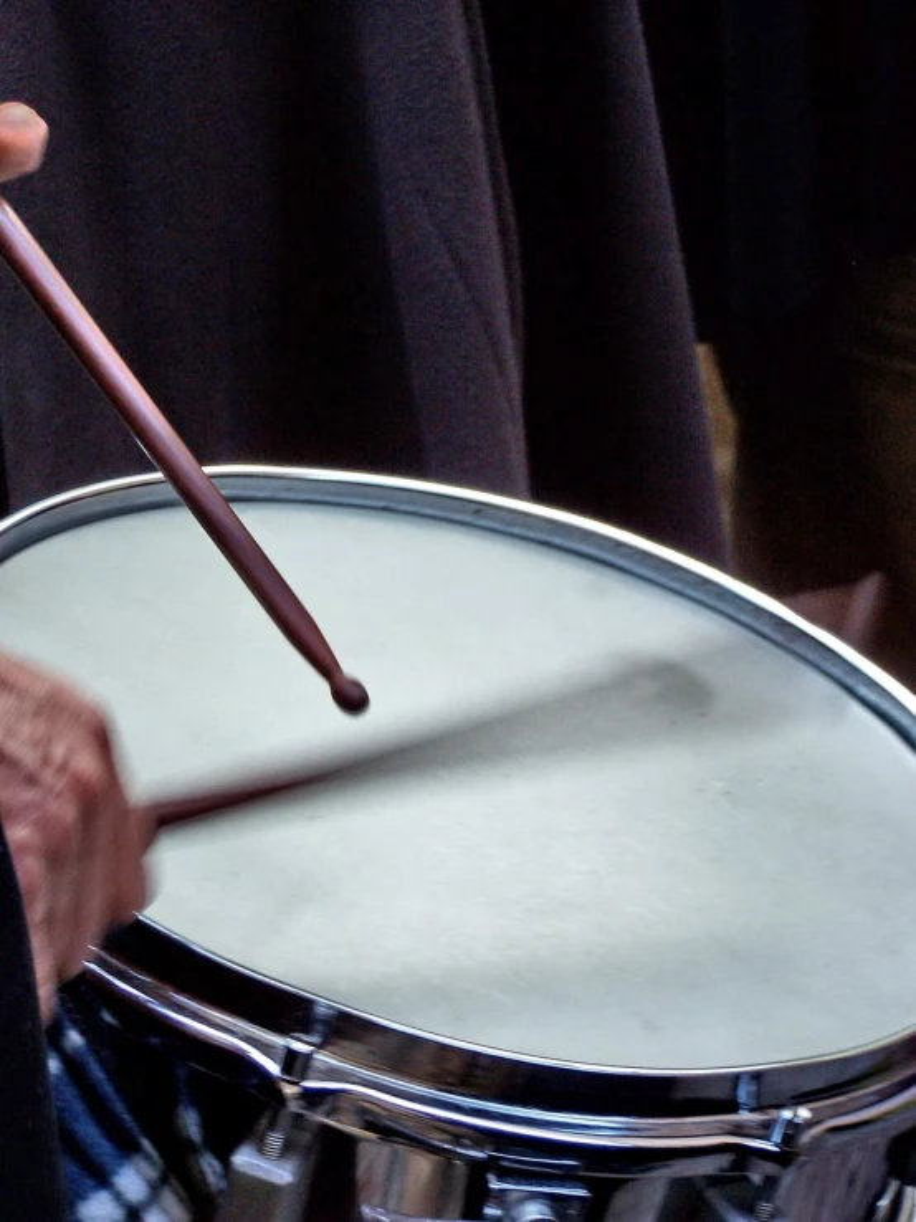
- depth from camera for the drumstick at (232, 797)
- Roughly 78.9 centimetres.
